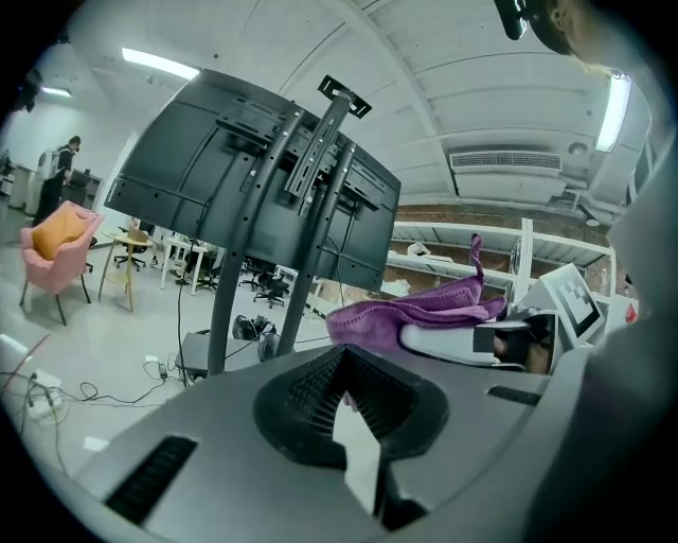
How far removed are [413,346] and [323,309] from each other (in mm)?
3358

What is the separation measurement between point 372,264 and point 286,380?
709 millimetres

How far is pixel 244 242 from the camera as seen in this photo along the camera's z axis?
1.219 feet

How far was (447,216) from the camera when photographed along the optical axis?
207.8cm

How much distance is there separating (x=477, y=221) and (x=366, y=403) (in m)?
2.635

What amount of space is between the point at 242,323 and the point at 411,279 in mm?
2174

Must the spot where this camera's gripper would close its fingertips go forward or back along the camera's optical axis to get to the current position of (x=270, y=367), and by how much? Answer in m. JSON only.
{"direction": "back", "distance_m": 0.038}

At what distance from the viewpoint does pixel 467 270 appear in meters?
1.273

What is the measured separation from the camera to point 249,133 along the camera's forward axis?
0.359 meters

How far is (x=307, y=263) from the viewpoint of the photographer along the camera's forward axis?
1.552ft

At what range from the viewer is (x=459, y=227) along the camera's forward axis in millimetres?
1415

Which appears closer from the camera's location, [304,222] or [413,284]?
[304,222]

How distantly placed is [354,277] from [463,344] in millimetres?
581

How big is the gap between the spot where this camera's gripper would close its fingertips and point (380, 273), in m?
0.691

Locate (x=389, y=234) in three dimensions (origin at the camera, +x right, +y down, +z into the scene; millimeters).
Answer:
(261, -178, 809)

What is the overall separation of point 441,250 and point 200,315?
10.951 feet

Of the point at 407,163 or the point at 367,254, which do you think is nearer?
the point at 367,254

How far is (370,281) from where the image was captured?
728mm

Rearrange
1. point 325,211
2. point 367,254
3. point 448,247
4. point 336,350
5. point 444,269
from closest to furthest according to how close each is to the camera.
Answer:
point 336,350, point 325,211, point 367,254, point 444,269, point 448,247

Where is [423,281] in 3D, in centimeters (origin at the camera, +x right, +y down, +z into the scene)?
(117.7, 17.8, 209.9)

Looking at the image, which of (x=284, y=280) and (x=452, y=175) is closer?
(x=452, y=175)

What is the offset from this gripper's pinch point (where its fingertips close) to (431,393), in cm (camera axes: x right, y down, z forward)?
(2.9, -0.3, -6.1)

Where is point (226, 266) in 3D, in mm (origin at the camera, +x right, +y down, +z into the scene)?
(-287, -6, 358)

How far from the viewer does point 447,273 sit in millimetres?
1818

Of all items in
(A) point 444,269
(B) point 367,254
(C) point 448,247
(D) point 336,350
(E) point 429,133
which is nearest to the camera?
(D) point 336,350

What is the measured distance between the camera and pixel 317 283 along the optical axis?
353.1 centimetres

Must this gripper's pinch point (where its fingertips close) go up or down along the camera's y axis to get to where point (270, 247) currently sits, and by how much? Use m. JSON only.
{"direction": "up", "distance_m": 0.120}
